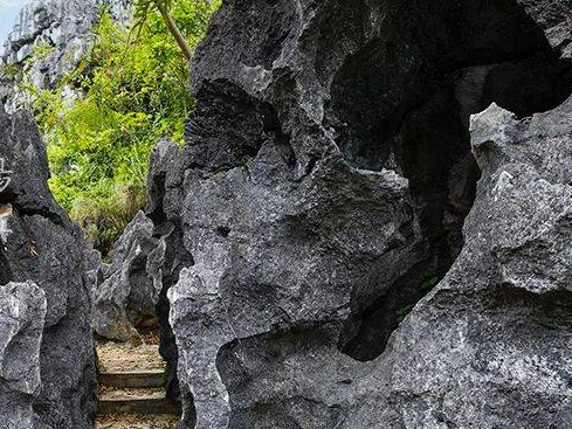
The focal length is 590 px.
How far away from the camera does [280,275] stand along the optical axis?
492 centimetres

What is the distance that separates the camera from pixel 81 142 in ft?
47.4

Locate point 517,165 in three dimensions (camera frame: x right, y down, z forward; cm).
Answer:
(135, -28, 375)

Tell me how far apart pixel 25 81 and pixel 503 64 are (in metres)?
10.3

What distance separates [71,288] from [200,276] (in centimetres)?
226

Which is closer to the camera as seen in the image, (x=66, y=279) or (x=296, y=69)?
(x=296, y=69)

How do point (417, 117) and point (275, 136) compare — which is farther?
point (417, 117)

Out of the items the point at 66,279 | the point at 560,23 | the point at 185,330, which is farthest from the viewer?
the point at 66,279

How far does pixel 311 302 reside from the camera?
15.9ft

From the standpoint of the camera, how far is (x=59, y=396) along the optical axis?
591 centimetres

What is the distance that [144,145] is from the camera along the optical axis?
52.2 ft

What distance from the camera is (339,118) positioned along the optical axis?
520 centimetres

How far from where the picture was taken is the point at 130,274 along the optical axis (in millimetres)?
11734

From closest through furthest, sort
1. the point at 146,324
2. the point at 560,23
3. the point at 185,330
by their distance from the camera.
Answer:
the point at 560,23 → the point at 185,330 → the point at 146,324

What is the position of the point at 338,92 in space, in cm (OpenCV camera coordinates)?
(41, -101, 517)

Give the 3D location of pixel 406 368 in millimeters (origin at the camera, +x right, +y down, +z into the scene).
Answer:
(780, 1028, 3939)

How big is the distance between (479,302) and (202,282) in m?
2.28

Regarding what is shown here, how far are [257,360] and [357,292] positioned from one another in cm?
105

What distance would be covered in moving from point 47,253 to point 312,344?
3002mm

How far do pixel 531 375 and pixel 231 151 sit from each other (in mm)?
3677

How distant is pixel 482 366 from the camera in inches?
140

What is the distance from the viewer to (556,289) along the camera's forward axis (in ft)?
10.7

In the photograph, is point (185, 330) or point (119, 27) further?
point (119, 27)
